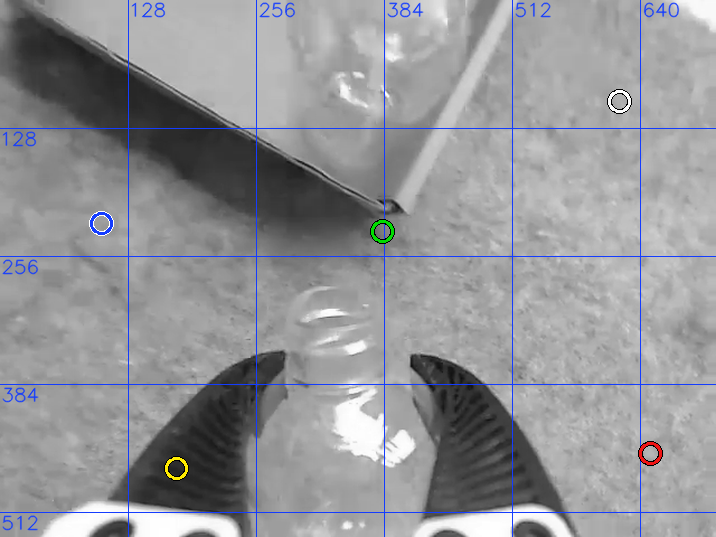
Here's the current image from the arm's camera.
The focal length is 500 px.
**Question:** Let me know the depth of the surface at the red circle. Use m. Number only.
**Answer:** 0.22

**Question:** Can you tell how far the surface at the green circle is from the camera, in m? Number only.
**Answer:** 0.20

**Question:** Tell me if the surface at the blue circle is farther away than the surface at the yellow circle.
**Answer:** yes

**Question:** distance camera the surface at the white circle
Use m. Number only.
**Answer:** 0.21

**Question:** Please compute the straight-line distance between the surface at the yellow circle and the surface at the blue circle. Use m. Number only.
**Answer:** 0.14

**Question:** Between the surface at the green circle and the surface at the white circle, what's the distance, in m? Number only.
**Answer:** 0.11

